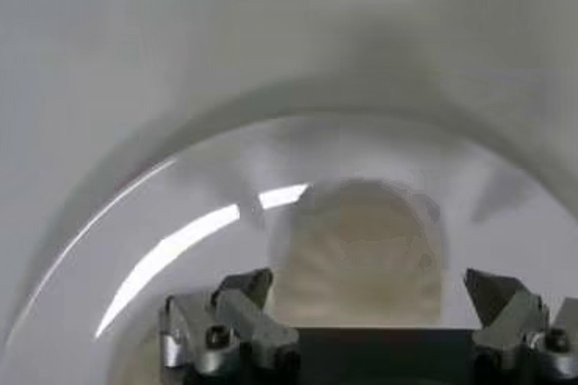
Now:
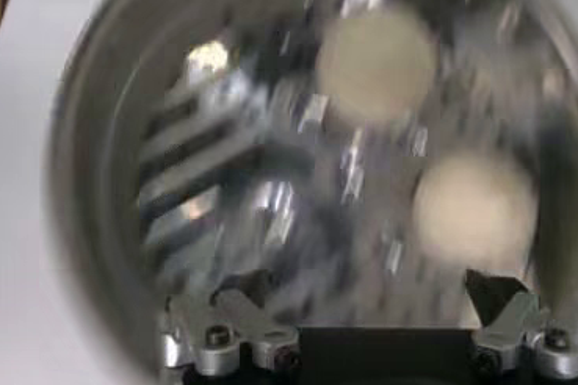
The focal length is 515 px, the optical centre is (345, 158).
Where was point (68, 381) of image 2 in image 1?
[126, 79]
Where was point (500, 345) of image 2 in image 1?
on the gripper
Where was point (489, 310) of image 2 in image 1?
on the gripper
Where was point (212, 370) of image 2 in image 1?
on the gripper
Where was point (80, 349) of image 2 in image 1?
[134, 30]
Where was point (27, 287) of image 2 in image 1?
out of view
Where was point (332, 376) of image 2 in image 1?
on the gripper
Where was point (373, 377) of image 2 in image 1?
on the gripper
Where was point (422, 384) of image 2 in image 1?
on the gripper
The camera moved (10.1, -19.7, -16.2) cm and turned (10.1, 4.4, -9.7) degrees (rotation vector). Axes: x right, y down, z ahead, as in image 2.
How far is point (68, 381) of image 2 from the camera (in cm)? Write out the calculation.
In image 1: (126, 79)
Lens distortion: small
Without the rotation = (126, 79) rotated by (-10.1, -4.4, 9.7) degrees = (91, 129)
Parallax in y = 129 − 381 = -252 px
Pixels from centre = 129 − 158 = -29 px
Depth = (focal length × move down − pixels from centre × move ahead) ÷ parallax = (515 × (-19.7) − (-29) × (-16.2)) ÷ (-252) = (-10145.5 − 469.8) ÷ (-252) = -10615.3 ÷ (-252) = 42.1 cm
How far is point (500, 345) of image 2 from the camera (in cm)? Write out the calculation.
In image 1: it moves with the camera, so can't triangulate
Depth ≈ 14.9 cm
